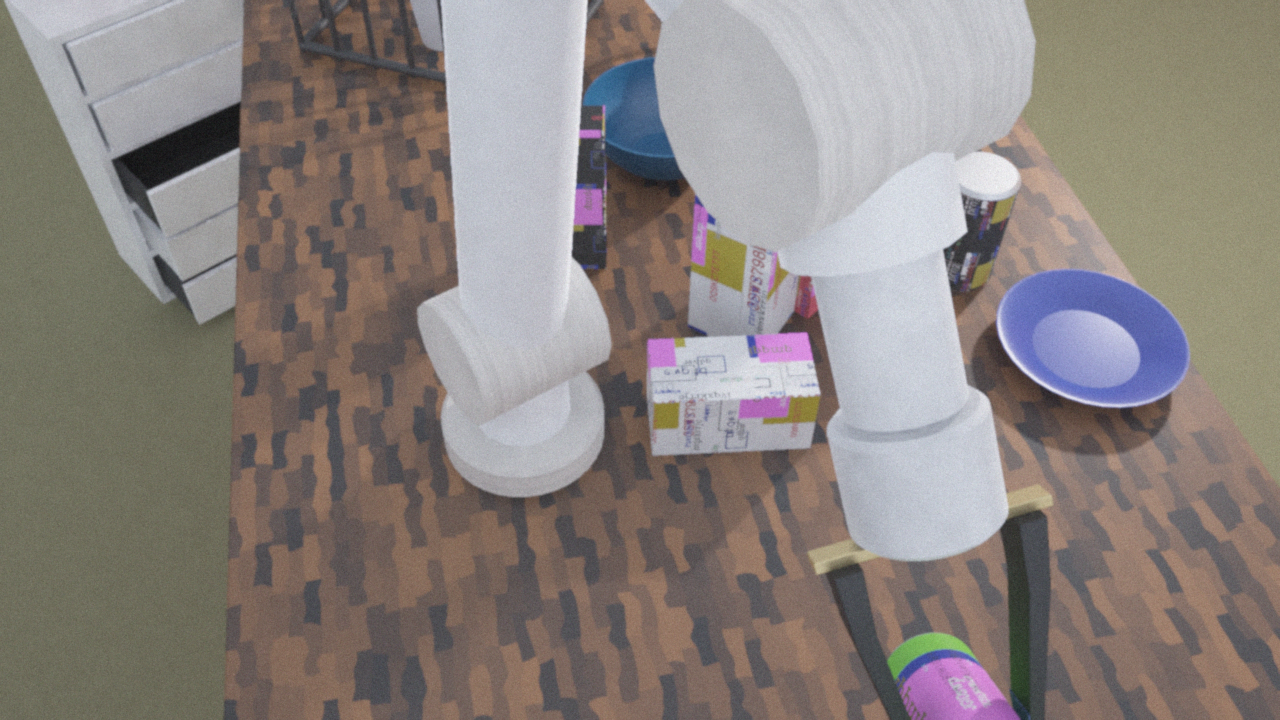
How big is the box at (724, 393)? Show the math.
True size: about 13.8 cm
Opposite edges: (647, 397), (818, 390)
Apparent size = sqrt((818 - 647)^2 + (397 - 390)^2) = 171 px
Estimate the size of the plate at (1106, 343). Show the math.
True size: about 16.7 cm
Opposite edges: (1001, 301), (1184, 374)
Apparent size = sqrt((1184 - 1001)^2 + (374 - 301)^2) = 197 px
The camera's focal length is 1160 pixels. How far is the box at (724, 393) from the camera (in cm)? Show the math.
Depth = focal length * true size / apparent size = 1160 * 13.8 / 171 = 93.6 cm
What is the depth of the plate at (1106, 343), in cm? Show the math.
Depth = focal length * true size / apparent size = 1160 * 16.7 / 197 = 98.3 cm
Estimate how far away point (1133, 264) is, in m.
2.325
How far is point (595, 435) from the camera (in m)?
0.948
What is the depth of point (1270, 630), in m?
0.871
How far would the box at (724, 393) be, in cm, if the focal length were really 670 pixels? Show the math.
Depth = focal length * true size / apparent size = 670 * 13.8 / 171 = 54.1 cm
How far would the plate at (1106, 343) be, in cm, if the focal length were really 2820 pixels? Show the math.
Depth = focal length * true size / apparent size = 2820 * 16.7 / 197 = 239.1 cm
